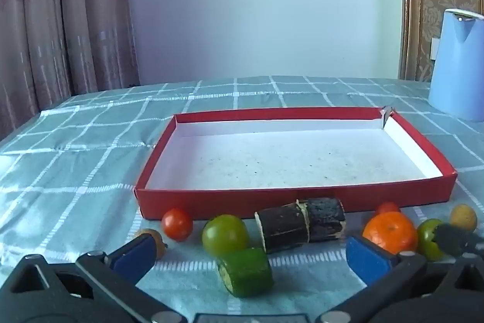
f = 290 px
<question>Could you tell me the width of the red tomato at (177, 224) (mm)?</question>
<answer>27mm</answer>
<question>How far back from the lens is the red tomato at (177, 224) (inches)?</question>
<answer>8.9in</answer>
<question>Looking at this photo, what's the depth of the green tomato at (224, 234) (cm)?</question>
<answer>20.4cm</answer>
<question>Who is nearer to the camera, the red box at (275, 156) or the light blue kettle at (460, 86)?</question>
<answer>the red box</answer>
